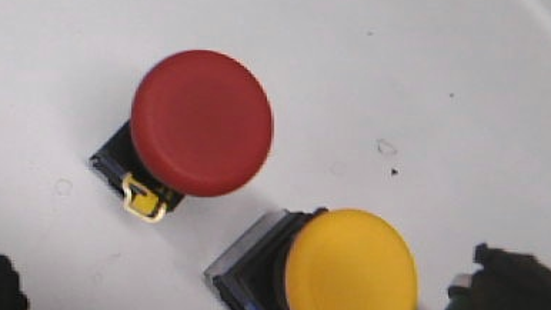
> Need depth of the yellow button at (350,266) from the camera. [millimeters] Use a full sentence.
The yellow button at (350,266) lies at roughly 187 mm from the camera.
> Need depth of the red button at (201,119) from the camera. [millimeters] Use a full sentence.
The red button at (201,119) lies at roughly 180 mm from the camera.
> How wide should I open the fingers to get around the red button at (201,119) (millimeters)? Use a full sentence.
To fit around the red button at (201,119), the fingers should spread 37 mm.
